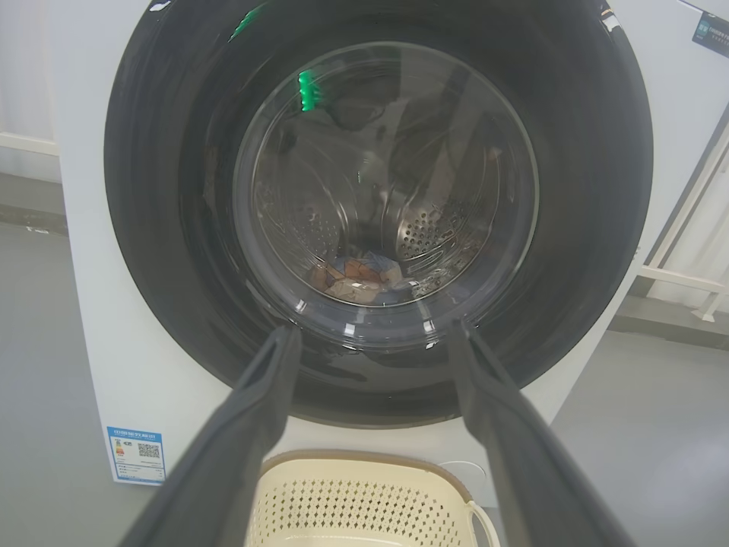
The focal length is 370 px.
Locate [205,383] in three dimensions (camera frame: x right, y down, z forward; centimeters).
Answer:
(-18.2, 12.8, 42.9)

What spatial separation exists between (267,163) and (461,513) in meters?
0.474

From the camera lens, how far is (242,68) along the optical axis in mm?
291

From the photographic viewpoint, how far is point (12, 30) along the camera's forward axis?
3.038ft

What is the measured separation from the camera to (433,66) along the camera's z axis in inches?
12.00

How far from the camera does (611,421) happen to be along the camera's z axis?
2.818ft

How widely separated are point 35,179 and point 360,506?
1357 mm

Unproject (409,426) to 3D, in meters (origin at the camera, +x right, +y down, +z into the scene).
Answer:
(0.055, 0.184, 0.431)

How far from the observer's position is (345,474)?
1.595 feet

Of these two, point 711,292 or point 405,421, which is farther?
point 711,292

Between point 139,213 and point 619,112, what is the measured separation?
40.3 centimetres

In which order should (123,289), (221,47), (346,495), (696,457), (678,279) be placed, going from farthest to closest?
(678,279) → (696,457) → (346,495) → (123,289) → (221,47)

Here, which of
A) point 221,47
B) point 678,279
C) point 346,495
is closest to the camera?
point 221,47

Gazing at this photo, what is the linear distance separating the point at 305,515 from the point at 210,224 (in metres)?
0.417

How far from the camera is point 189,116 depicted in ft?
0.983

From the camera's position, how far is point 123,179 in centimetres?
30.7

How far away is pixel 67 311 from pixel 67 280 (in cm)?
13.0

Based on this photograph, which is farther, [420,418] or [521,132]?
[420,418]

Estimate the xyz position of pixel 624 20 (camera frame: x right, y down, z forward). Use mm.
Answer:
(215, -210, 293)

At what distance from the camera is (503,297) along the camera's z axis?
0.391 m

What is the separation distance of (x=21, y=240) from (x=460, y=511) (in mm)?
1267

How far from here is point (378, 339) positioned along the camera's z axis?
431 millimetres
